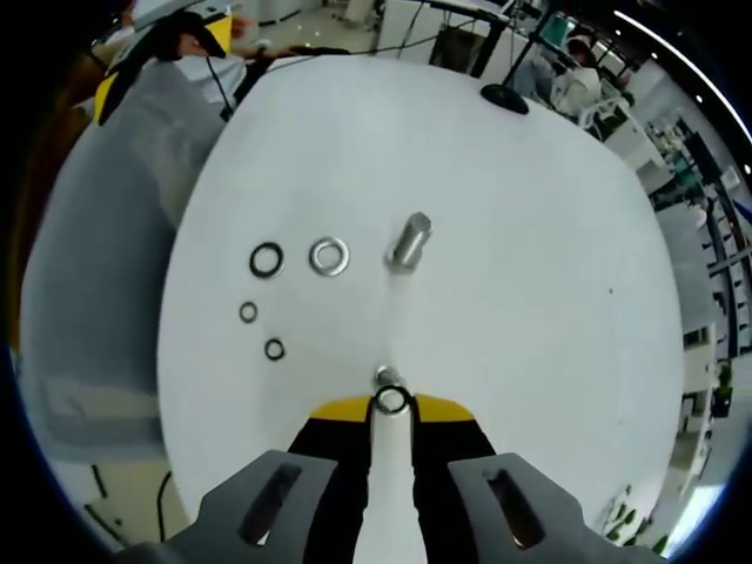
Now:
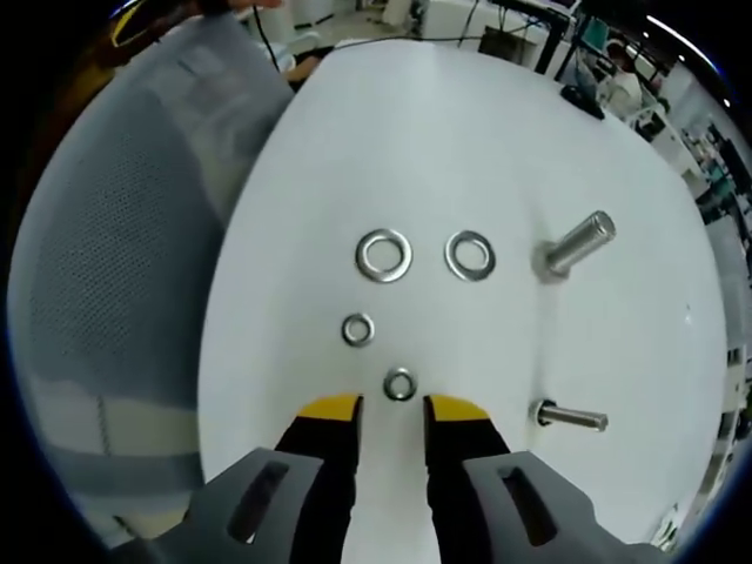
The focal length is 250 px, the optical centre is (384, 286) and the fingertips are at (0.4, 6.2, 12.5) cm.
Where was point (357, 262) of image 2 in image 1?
[251, 266]
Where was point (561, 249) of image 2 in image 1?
[399, 246]
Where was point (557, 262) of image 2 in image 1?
[403, 256]
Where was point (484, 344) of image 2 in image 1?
[335, 321]
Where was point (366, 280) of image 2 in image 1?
[255, 278]
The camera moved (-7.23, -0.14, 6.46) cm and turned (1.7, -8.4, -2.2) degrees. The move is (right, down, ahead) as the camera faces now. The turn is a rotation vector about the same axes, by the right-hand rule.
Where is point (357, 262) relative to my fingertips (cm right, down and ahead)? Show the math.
In image 1: (251, 266)
Lens distortion: too large to triangulate
Depth: about 15.4 cm
Right of the camera = (x - centre x) * depth / focal length = (357 - 384) * 15.4 / 250 = -1.7 cm
Down from the camera = (y - centre y) * depth / focal length = (262 - 286) * 15.4 / 250 = -1.5 cm
Offset = (right, down, depth) - fingertips = (-1.7, -1.5, 15.4) - (0.4, 6.2, 12.5) = (-2.1, -7.7, 2.9) cm
Would the fingertips close on that exact spot? no
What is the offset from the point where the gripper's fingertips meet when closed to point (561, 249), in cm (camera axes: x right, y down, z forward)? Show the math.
In image 1: (399, 246)
Lens distortion: too large to triangulate
Depth: about 13.1 cm
Right of the camera: about 11.4 cm
Down from the camera: about -2.4 cm
Offset = (right, down, depth) - fingertips = (11.4, -2.4, 13.1) - (0.4, 6.2, 12.5) = (11.0, -8.6, 0.6) cm
Would the fingertips close on that exact spot? no
